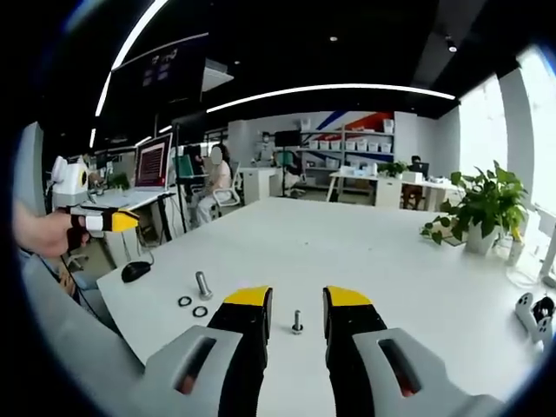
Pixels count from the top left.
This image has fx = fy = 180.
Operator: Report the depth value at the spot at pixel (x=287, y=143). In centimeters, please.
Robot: 398.2 centimeters
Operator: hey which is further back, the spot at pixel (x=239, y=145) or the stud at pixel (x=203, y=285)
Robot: the spot at pixel (x=239, y=145)
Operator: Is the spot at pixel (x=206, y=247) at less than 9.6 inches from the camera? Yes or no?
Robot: no
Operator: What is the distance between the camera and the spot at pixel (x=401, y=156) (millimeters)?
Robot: 4372 millimeters
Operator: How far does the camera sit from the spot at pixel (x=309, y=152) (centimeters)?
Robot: 555.9 centimeters
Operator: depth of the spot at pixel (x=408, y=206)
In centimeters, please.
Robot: 336.0 centimeters
